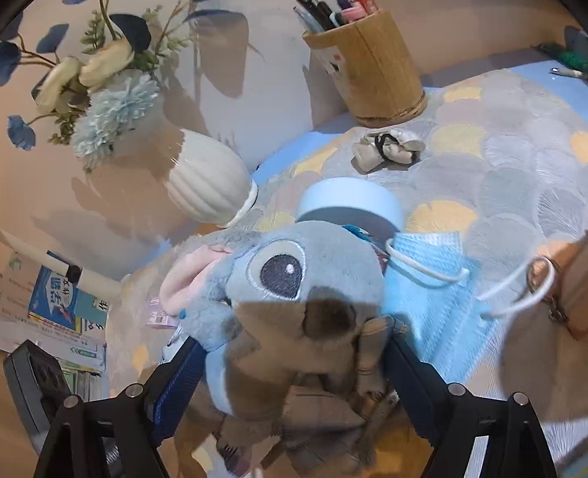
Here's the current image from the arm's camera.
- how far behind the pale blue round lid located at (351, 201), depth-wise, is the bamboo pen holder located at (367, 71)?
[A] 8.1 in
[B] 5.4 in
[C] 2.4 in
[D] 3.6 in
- [C]
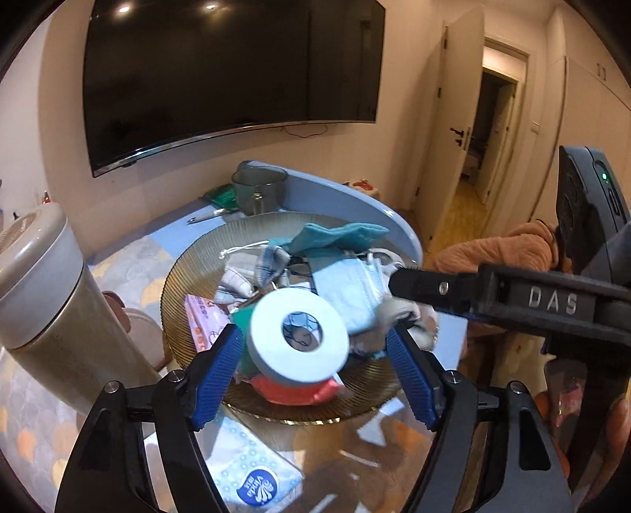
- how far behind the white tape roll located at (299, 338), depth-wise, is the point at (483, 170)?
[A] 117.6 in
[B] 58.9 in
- [A]
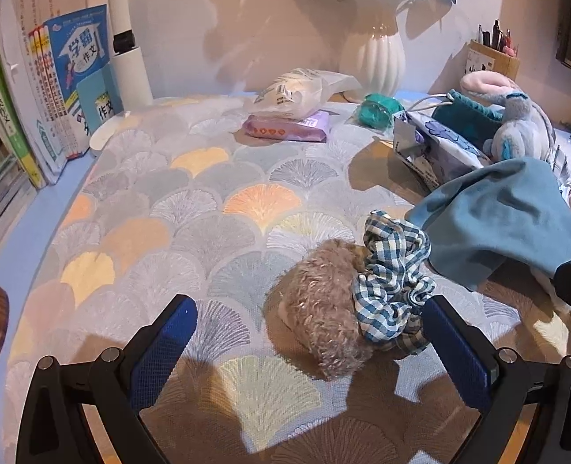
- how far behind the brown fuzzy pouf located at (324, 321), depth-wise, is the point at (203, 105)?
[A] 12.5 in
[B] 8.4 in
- [B]
